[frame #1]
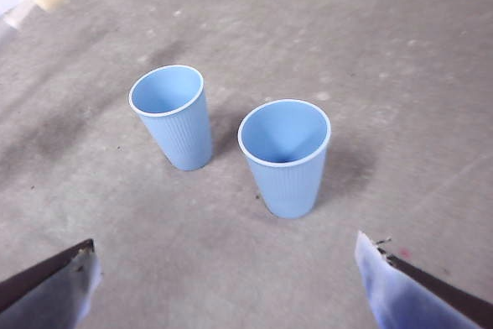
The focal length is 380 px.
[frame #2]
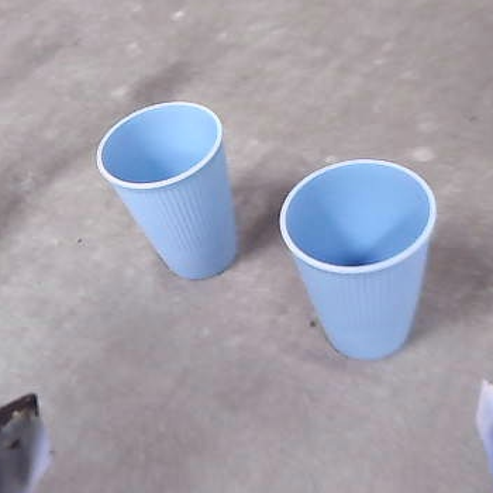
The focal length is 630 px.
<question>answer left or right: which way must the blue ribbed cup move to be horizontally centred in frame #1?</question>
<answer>Right</answer>
